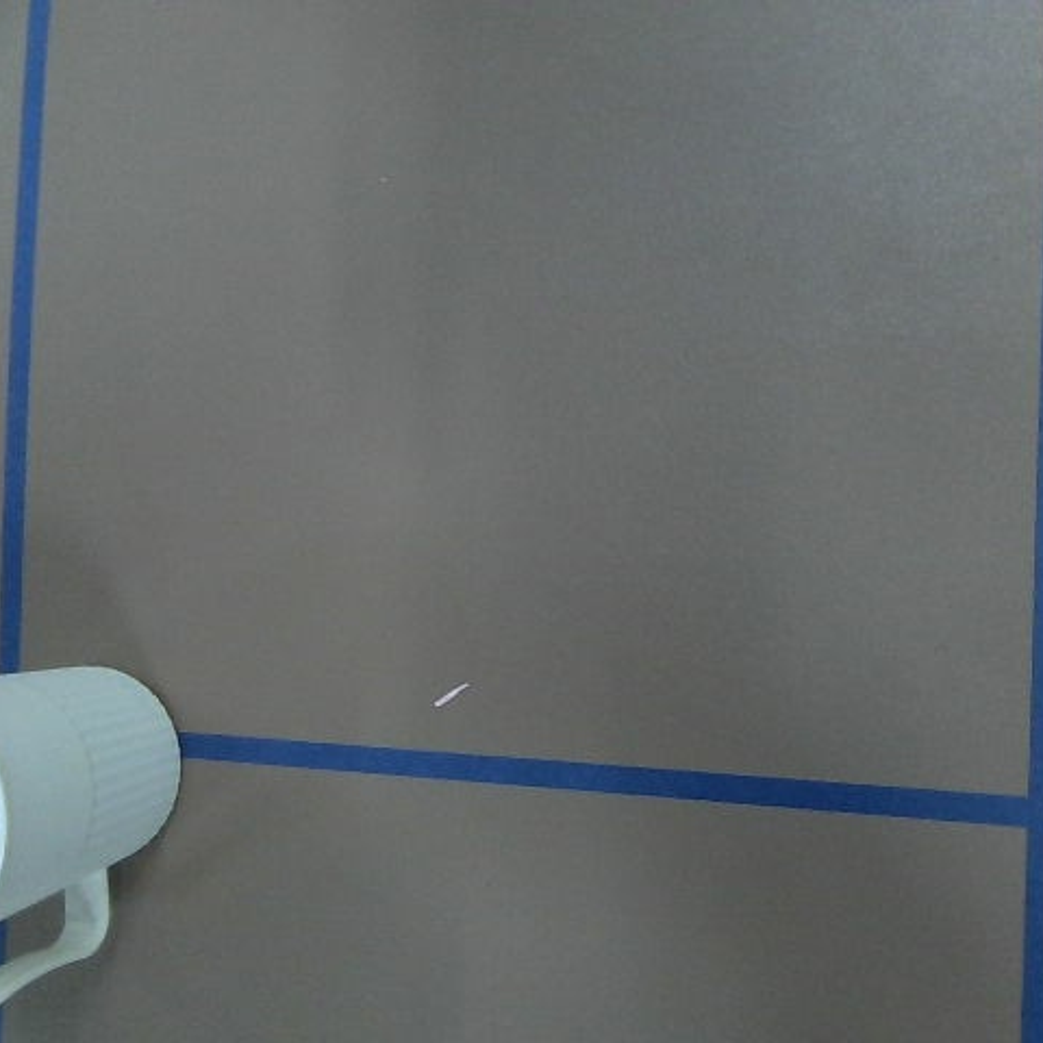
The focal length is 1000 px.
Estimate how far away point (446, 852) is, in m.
0.369
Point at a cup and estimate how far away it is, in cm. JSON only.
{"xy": [20, 783], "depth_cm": 30.5}
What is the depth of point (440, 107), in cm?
38.1
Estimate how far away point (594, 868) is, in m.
0.358
